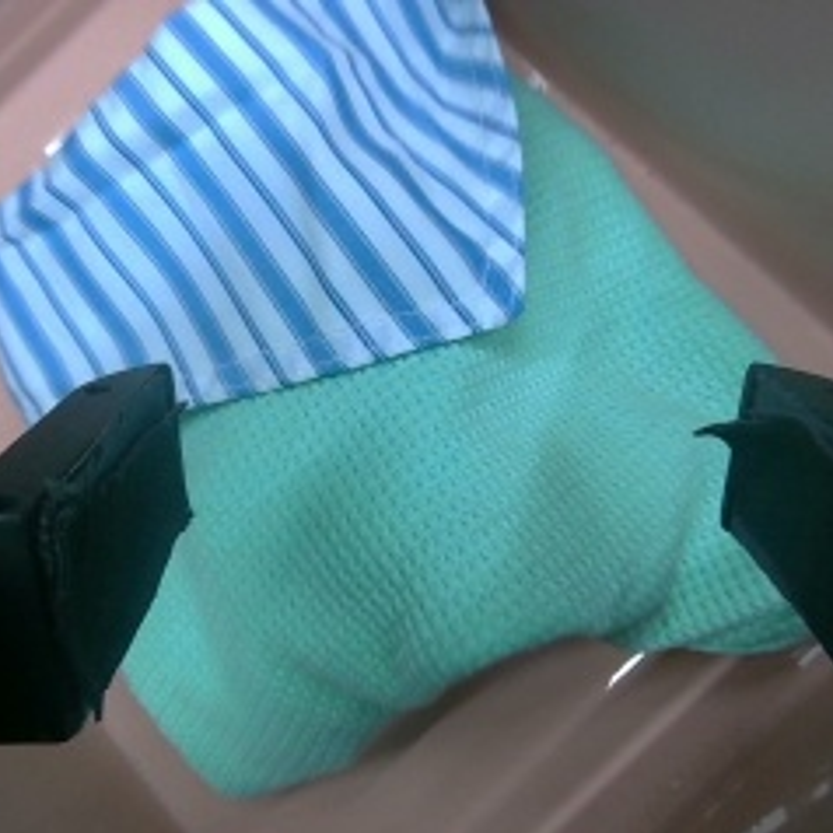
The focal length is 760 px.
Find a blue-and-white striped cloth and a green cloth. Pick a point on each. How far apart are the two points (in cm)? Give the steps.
Blue-and-white striped cloth: pixel (260, 232), depth ≈ 13.8 cm
Green cloth: pixel (456, 498), depth ≈ 11.9 cm
Offset in the image plane ≈ 5.7 cm
Depth offset = 13.8 - 11.9 = 1.9 cm
Straight-line distance = sqrt(offset in the image plane^2 + depth offset^2) = sqrt(5.7^2 + 1.9^2) = 6.0 cm
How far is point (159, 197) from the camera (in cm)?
14.4
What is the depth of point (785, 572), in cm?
9.0
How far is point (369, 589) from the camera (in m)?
0.12
